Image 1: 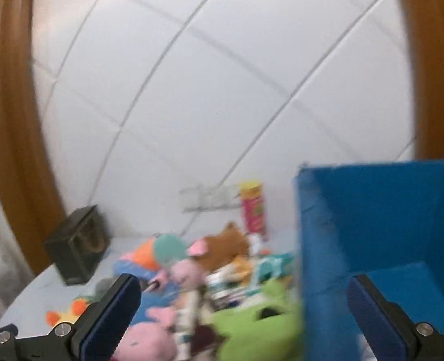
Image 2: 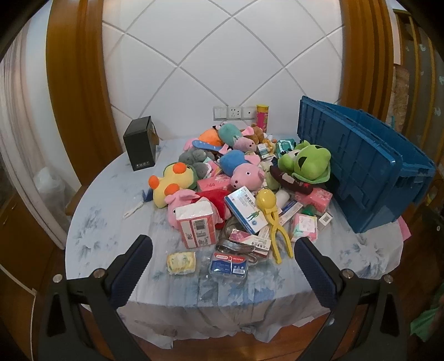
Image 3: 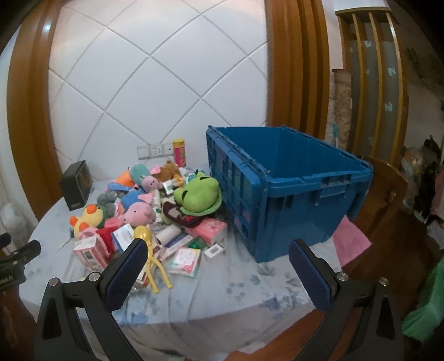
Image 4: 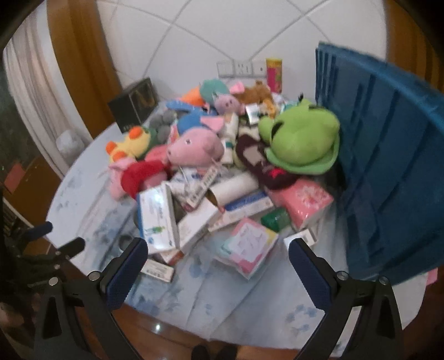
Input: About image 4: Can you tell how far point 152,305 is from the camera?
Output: 24 centimeters.
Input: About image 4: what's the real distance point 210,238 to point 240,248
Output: 8 centimeters.
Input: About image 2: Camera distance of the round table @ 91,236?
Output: 44 centimeters.
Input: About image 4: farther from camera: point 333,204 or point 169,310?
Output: Point 333,204.
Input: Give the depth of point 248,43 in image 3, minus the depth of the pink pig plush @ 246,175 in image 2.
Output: 29 centimeters.
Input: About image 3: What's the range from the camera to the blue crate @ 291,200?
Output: 33 centimeters.
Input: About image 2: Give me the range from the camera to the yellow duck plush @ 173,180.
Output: 53 centimeters.
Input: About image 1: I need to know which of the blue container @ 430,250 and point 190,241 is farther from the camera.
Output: Point 190,241.
